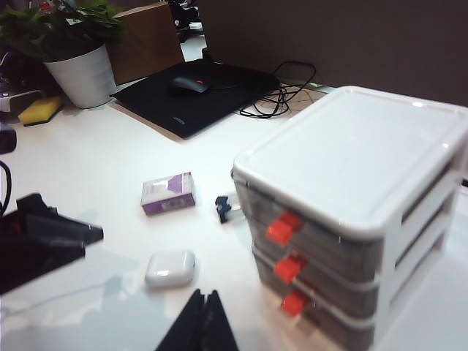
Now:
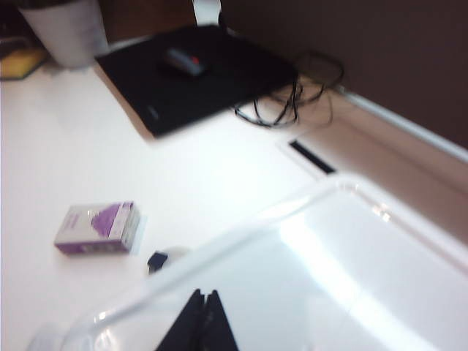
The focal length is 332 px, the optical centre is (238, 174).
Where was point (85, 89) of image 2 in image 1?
[109, 119]
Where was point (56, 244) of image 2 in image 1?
[142, 205]
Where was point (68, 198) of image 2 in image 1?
[131, 185]
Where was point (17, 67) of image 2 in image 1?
[43, 112]
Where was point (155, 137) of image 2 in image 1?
[183, 138]
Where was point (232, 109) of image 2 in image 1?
[238, 112]
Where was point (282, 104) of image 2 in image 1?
[275, 102]
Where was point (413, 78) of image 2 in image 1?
[366, 61]
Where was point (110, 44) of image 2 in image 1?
[117, 86]
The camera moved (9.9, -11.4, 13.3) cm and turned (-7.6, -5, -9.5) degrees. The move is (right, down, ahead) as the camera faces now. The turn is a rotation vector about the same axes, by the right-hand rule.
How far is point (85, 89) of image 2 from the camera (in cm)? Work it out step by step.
Match in image 1: (109, 119)
Lens distortion: small
Corrected for the turn = (109, 119) rotated by (7.6, 5, 9.5) degrees = (152, 56)
Shift in x = 152 - 85 = 67 px
Pixels from centre = 152 - 238 = -86 px
Depth = (focal length * move right - pixels from centre * move ahead) / shift = (332 * 9.9 - (-86) * 13.3) / 67 = (3286.8 - (-1143.8)) / 67 = 4430.6 / 67 = 66.1 cm
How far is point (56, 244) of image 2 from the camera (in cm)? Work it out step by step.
Match in image 1: (142, 205)
Lens distortion: small
Corrected for the turn = (142, 205) rotated by (7.6, 5, 9.5) degrees = (173, 147)
Shift in x = 173 - 56 = 117 px
Pixels from centre = 173 - 238 = -65 px
Depth = (focal length * move right - pixels from centre * move ahead) / shift = (332 * 9.9 - (-65) * 13.3) / 117 = (3286.8 - (-864.5)) / 117 = 4151.3 / 117 = 35.5 cm
